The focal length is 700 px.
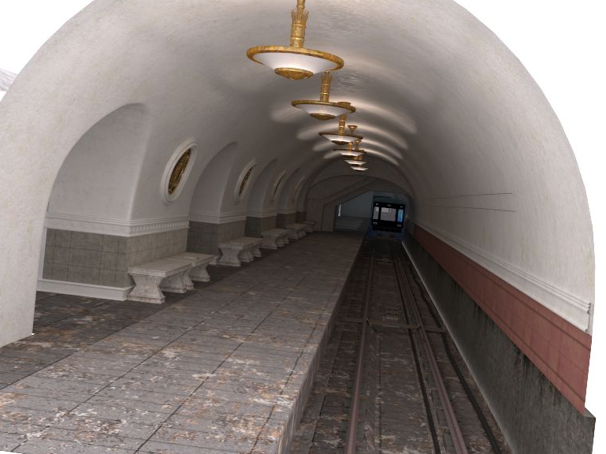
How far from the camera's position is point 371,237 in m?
43.2

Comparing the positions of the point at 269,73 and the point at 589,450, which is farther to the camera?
the point at 269,73

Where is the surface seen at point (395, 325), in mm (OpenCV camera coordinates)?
(2143, 2277, 16264)

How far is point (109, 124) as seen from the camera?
10046 millimetres

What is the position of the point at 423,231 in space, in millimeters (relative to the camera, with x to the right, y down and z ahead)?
(4799, 171, 27728)

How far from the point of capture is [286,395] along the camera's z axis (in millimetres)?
6614

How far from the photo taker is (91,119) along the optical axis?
26.7 ft

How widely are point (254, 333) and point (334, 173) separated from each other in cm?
2596

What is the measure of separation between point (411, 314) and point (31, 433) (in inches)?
557

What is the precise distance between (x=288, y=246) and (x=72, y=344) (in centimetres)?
1682

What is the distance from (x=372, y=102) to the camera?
47.8ft

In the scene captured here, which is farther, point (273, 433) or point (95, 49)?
point (95, 49)

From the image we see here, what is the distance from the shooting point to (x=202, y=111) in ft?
37.6

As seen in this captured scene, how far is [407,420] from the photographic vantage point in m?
9.93

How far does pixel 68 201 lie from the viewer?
10.8 metres

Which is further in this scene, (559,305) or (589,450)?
(559,305)

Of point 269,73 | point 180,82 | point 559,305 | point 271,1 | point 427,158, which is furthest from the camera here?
point 427,158

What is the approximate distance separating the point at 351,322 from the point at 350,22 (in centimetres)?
952

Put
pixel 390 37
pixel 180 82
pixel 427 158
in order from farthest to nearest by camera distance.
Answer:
pixel 427 158
pixel 180 82
pixel 390 37

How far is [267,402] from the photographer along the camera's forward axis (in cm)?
634

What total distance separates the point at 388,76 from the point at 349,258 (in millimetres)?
11748

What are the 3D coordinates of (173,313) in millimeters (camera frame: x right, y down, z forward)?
(-1853, 1236, 10110)

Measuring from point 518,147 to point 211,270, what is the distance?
9125 millimetres
